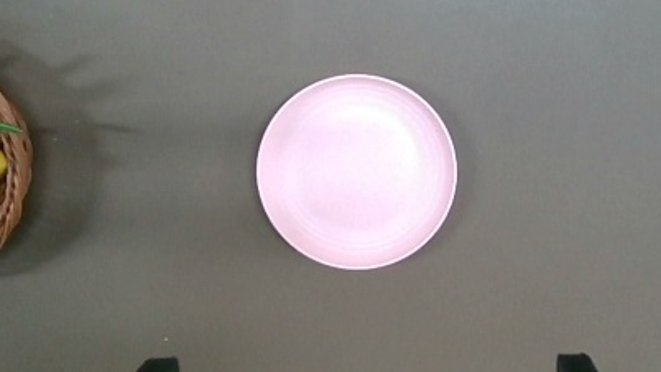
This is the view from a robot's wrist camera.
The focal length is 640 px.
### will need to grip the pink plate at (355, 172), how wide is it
That'd be about 19.9 centimetres.

